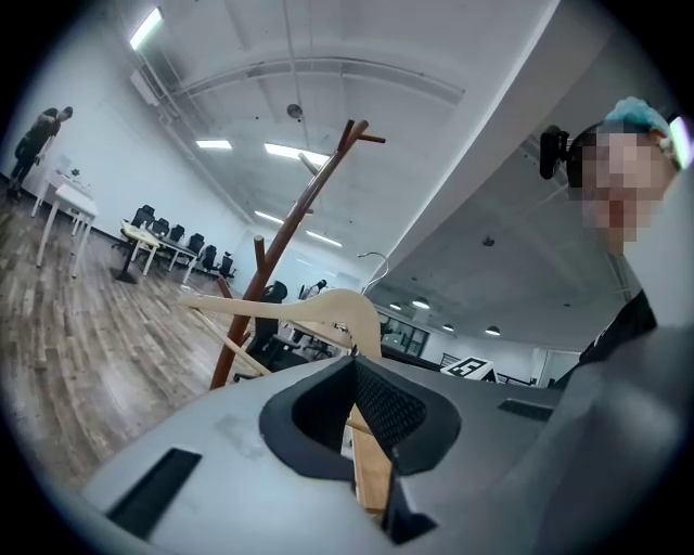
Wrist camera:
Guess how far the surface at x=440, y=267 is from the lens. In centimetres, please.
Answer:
401.0
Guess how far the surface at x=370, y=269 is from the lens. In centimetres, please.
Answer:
564.6
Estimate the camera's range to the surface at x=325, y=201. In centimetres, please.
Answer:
418.7
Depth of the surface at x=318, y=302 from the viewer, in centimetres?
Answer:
20.0
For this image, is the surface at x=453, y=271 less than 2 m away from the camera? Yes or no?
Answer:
no
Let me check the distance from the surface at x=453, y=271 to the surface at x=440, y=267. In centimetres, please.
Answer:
37.1
